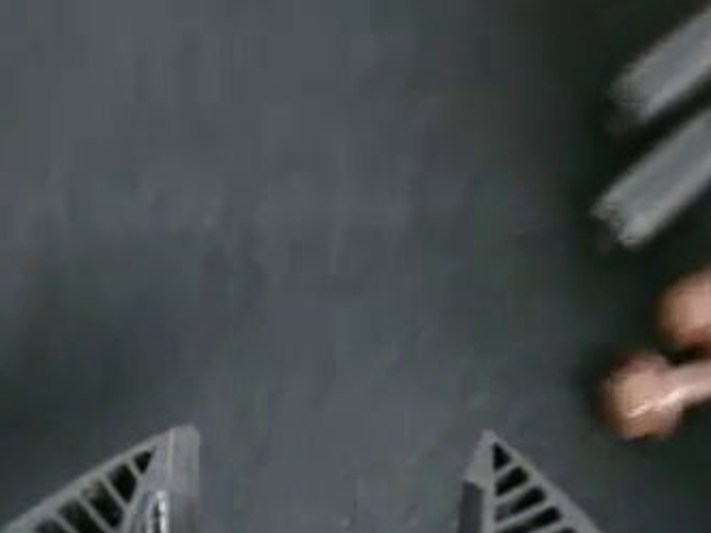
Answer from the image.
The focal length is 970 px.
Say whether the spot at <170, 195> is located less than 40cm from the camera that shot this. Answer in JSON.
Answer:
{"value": true}
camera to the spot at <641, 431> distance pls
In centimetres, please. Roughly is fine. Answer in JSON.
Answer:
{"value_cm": 22}
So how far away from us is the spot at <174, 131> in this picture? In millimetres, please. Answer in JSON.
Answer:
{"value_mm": 252}
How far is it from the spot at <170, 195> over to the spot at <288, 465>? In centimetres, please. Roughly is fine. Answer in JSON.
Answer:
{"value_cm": 8}
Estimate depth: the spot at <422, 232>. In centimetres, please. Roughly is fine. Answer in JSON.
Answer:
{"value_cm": 24}
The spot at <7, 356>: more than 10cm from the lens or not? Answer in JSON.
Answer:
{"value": true}
